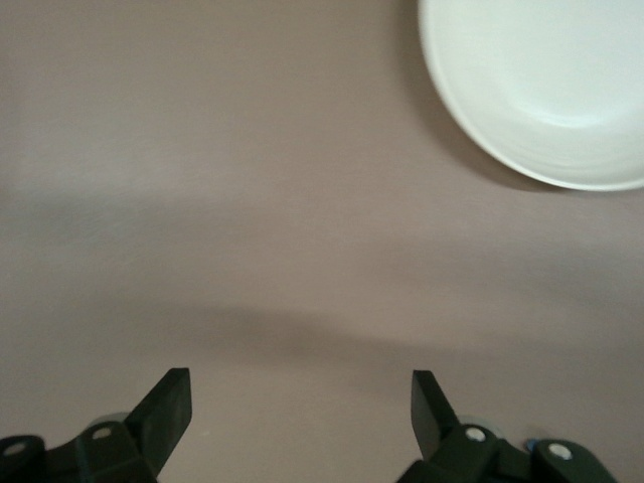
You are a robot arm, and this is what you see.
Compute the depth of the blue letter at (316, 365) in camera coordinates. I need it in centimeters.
I don't see any blue letter in this image.

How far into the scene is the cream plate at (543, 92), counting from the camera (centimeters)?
23.1cm

